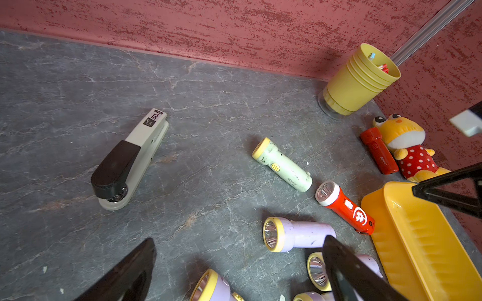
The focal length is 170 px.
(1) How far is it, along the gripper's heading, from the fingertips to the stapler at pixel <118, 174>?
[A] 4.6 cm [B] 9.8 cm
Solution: [B]
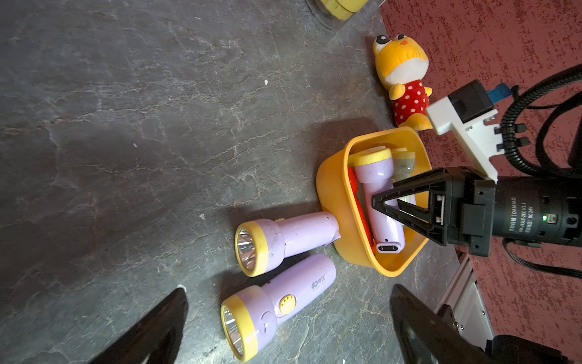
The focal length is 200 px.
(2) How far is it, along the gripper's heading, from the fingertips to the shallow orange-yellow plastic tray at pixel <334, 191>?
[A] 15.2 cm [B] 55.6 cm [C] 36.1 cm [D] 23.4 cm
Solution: [A]
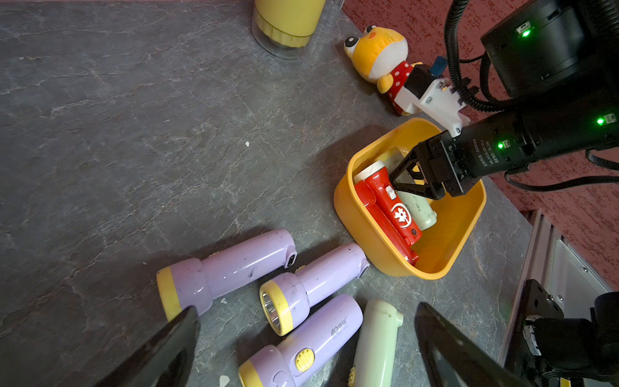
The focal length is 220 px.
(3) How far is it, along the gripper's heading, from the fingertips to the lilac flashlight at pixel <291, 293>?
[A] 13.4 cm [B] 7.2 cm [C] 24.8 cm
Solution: [B]
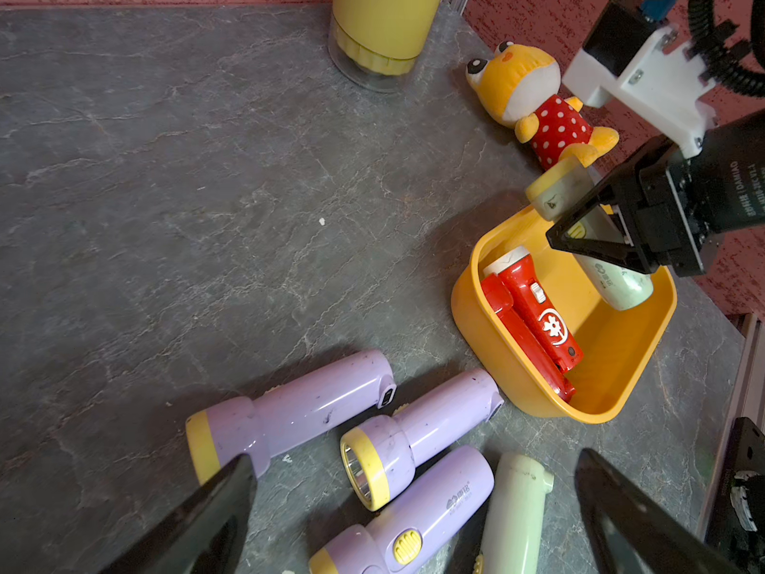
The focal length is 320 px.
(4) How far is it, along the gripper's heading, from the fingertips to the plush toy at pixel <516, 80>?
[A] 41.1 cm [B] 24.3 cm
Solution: [A]
